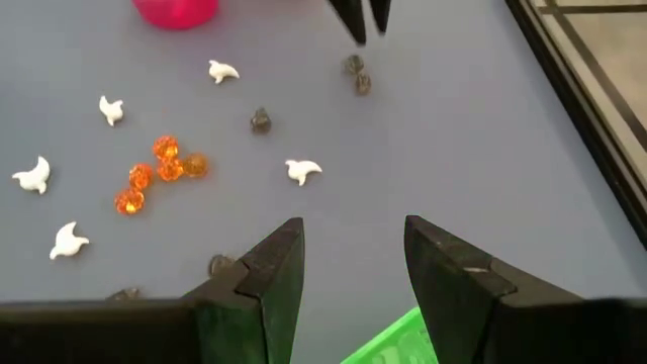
Which vertical direction in the image is the pink bowl at pixel (172,14) from the dark bead at pixel (261,122)? Answer up or down.
Up
Sideways direction to move the gripper away from the dark bead at pixel (261,122)?
Right
Taking the pink bowl at pixel (172,14) as the fixed target, in which direction, right or left, must the green tray at pixel (400,347) travel within the frame?
Left
which direction should the gripper slide sideways so it gets closer to the orange translucent pumpkin bead at pixel (128,198)?
Left
Ignoring horizontal offset, is the pink bowl at pixel (172,14) down or up from the green tray at pixel (400,347) in the frame?
Up
To get the orange translucent pumpkin bead at pixel (128,198) to the green tray at pixel (400,347), which way does it have to go in the frame: down or up?
Down
